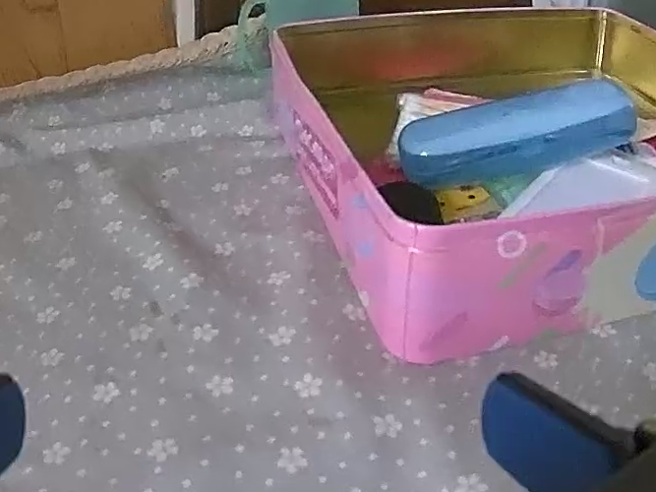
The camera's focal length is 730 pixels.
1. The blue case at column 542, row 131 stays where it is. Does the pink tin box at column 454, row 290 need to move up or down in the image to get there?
up
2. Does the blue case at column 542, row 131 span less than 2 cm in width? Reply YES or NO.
NO
